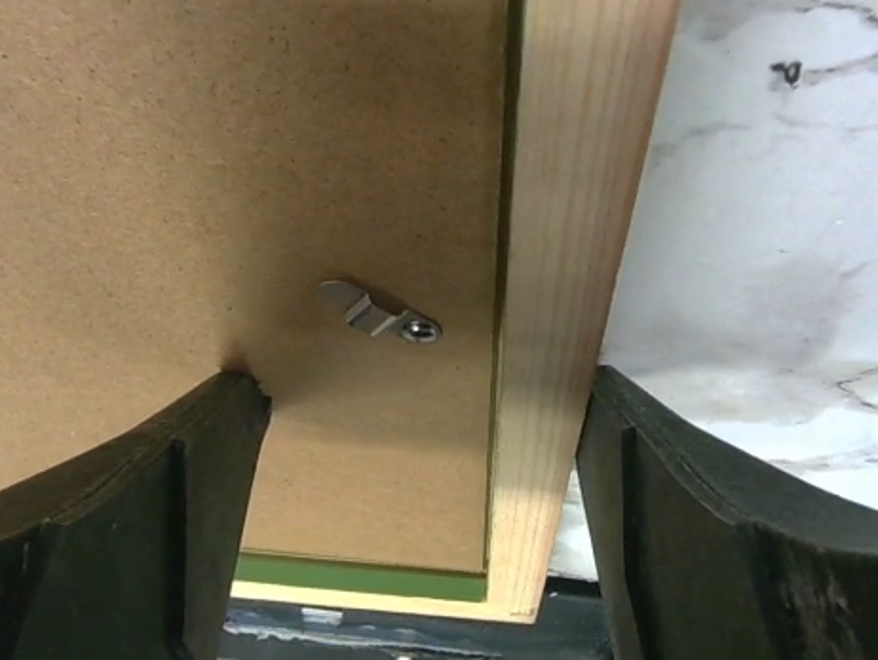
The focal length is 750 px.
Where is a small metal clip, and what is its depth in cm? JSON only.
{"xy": [367, 318], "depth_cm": 12.8}
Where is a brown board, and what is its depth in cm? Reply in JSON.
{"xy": [168, 73], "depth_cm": 9.7}
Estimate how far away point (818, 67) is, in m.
0.097
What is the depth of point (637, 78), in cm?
8.1
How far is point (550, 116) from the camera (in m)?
0.086
